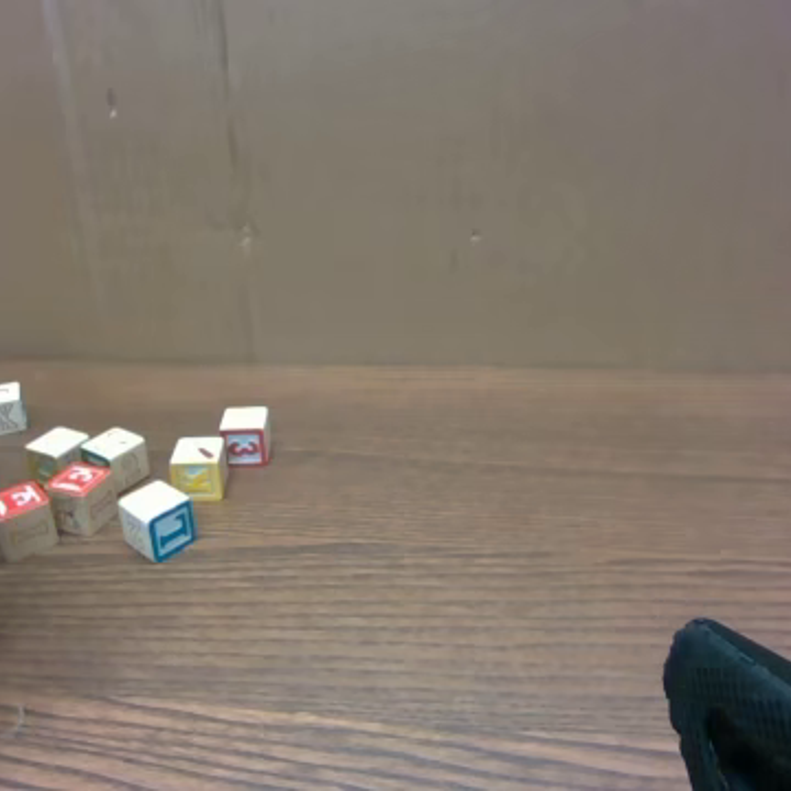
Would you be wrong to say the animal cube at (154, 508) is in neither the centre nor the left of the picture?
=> yes
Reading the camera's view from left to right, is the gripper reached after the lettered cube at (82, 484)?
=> yes
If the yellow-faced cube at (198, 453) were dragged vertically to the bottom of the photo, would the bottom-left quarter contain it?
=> yes
